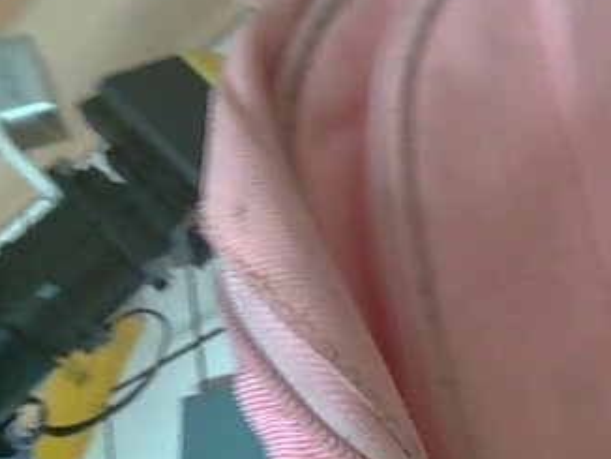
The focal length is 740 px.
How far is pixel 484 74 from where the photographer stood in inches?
6.00

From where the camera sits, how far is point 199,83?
0.32 metres

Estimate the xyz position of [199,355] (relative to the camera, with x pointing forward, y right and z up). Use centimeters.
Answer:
(46.3, -6.3, -7.7)

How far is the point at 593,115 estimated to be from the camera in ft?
0.51

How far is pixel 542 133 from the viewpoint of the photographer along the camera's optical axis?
15.5 cm

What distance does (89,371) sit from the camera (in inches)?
20.59

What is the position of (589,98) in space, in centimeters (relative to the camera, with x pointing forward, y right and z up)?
(15.7, 6.2, 2.9)

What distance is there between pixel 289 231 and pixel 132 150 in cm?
22.8

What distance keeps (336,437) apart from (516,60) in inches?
3.91

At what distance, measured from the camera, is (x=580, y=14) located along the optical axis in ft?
0.52

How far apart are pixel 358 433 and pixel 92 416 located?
46.6 centimetres

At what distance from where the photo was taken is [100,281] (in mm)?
341

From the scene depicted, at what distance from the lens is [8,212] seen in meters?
0.70

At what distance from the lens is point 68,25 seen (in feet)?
1.76

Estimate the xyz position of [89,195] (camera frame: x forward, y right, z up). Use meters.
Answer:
(0.328, -0.089, 0.014)
